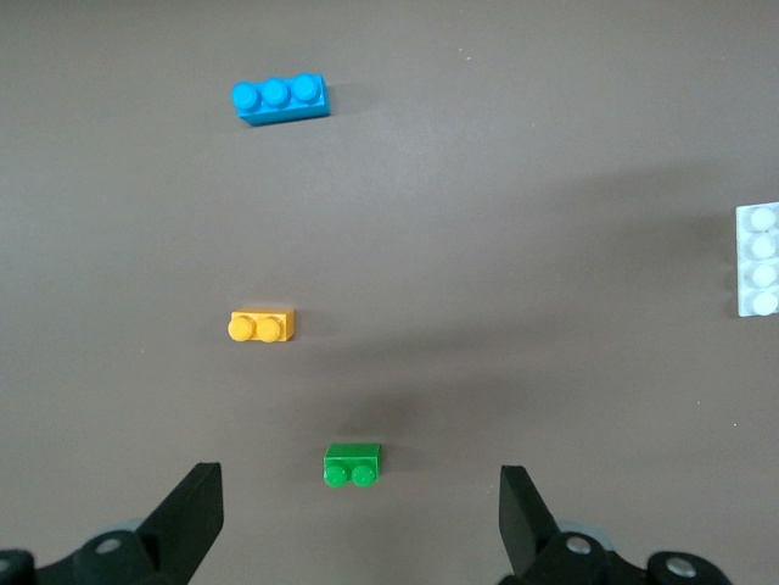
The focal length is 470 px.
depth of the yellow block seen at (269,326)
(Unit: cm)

It's about 51.7 cm away.

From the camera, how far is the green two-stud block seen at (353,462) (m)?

Estimated at 0.545 m.

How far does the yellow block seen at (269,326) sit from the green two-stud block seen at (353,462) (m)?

Best guess: 0.185 m.

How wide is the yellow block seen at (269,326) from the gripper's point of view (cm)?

Close to 3.6 cm.

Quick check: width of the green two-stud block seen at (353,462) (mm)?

Something like 63 mm.

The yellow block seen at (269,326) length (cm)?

Best guess, 7.0 cm.

